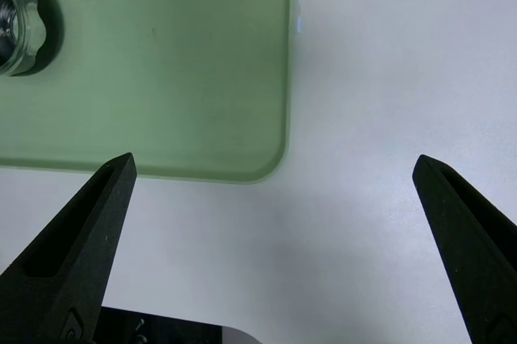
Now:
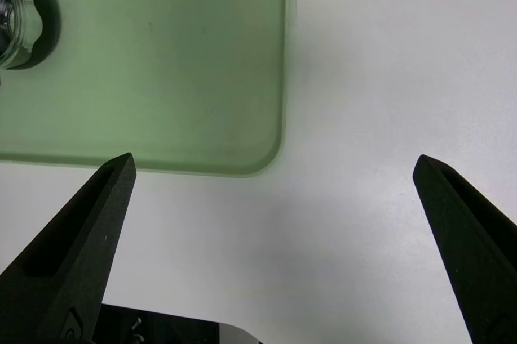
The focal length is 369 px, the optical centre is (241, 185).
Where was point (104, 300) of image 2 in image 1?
[106, 302]
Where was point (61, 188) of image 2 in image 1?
[65, 193]
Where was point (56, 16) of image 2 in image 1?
[59, 23]
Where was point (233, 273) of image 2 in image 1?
[236, 277]
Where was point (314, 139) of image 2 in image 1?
[317, 145]
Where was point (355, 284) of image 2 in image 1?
[357, 287]
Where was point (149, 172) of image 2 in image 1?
[150, 178]
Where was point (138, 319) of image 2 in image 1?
[141, 320]
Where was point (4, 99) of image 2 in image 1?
[6, 105]
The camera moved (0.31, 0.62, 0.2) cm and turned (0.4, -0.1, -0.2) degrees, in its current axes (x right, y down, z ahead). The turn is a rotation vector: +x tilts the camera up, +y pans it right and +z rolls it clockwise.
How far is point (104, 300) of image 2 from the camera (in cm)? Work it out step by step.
Match in image 1: (106, 302)
Lens distortion: small
Corrected for the turn = (106, 302) rotated by (-0.4, 0.1, 0.2) degrees = (106, 304)
Parallax in y = 304 - 300 = 4 px, too small to triangulate
Depth by eye ≈ 36.1 cm
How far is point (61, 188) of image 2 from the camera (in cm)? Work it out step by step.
Match in image 1: (65, 193)
Lens distortion: small
Corrected for the turn = (65, 193) rotated by (-0.4, 0.1, 0.2) degrees = (66, 195)
Parallax in y = 195 - 188 = 7 px, too small to triangulate
Depth by eye ≈ 33.9 cm
